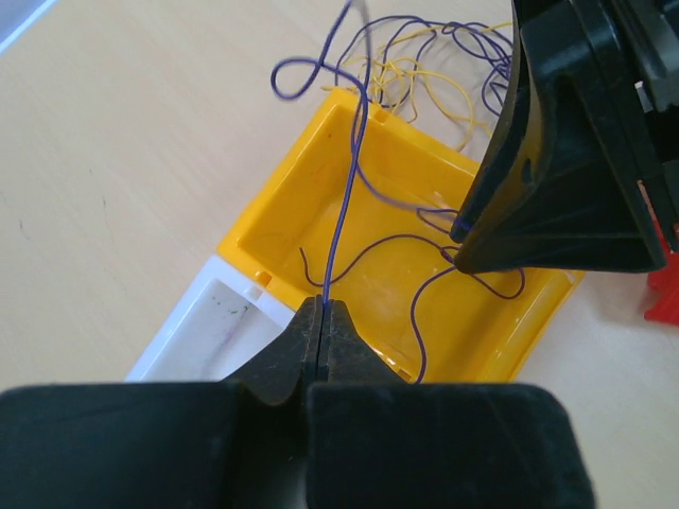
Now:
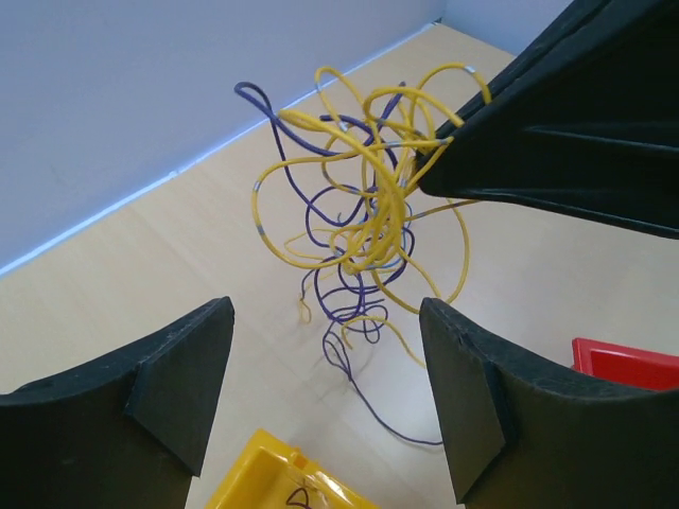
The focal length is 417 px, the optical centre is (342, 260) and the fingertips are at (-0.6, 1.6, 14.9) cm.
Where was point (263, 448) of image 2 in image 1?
[339, 106]
